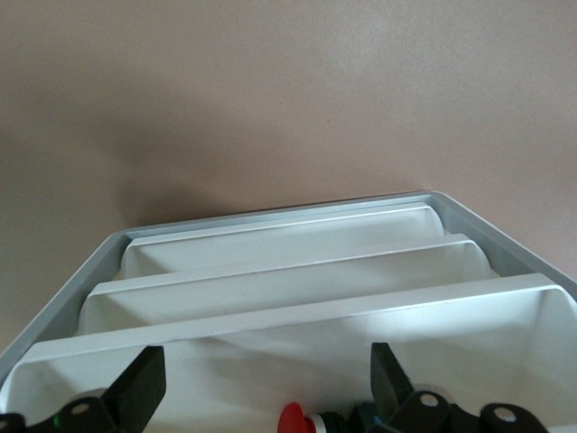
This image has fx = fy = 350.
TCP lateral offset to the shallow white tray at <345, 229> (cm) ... 5.5 right
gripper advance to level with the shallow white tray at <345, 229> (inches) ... 5.1
